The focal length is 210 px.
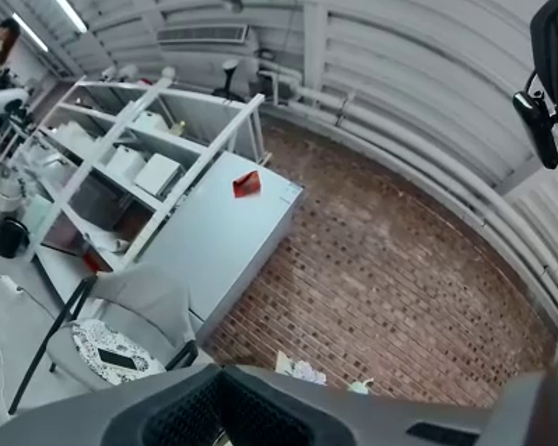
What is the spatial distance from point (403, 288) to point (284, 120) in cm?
195.3

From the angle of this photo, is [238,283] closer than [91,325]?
No

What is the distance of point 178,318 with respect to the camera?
82.9 cm

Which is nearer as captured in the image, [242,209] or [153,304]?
[153,304]

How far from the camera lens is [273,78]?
1883mm

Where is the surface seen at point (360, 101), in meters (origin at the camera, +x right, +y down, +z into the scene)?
(0.842, -1.206, 2.060)

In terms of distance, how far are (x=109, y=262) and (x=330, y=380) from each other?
1725 millimetres

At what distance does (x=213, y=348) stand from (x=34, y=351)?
1.216 metres

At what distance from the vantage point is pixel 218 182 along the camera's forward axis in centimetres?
120.1

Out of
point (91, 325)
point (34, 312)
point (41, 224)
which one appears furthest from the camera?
point (41, 224)

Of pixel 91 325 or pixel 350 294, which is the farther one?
pixel 350 294

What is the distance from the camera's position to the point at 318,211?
1.856 meters

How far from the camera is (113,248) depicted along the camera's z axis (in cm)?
107.1

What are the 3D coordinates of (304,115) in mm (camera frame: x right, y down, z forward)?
(268, -1018, 2008)

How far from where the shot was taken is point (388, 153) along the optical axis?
188.6 cm

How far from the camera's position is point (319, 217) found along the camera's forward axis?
1.836 m

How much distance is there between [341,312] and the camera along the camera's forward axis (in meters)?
1.537

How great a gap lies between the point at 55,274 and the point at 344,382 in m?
2.302

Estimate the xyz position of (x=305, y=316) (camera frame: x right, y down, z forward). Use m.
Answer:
(0.223, 0.689, 1.516)

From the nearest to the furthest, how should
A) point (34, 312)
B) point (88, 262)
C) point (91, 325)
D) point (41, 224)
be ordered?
point (91, 325)
point (34, 312)
point (41, 224)
point (88, 262)

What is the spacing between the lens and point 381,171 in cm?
204.4

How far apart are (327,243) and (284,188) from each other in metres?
0.752

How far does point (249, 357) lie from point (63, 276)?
158.2 cm
